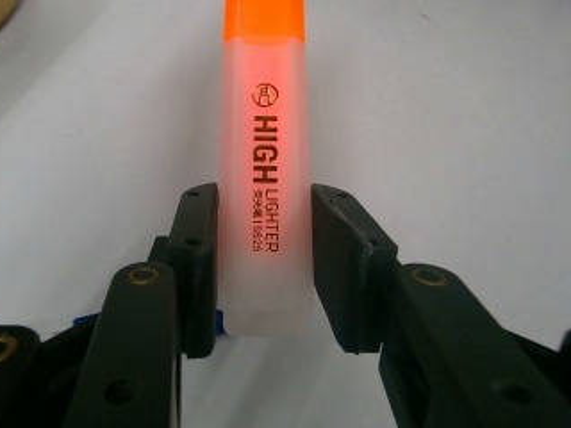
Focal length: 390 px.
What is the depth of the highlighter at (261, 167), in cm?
9.4
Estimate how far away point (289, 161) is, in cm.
9.3
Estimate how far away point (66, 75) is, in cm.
16.5
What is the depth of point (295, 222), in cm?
9.4
